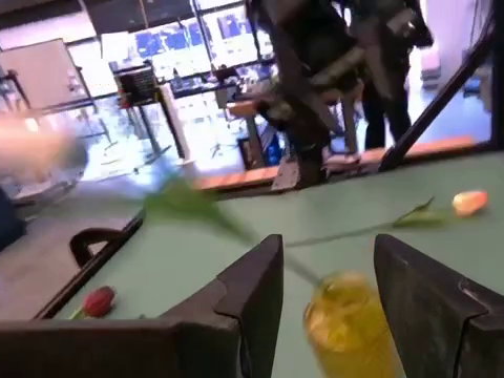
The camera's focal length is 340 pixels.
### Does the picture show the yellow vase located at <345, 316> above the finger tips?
No

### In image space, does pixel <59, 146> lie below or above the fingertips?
Above

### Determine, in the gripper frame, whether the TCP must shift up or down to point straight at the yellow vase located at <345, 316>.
Down

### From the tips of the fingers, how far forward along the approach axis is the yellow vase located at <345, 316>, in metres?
0.12m

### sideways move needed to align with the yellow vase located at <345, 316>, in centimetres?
Right: 3cm

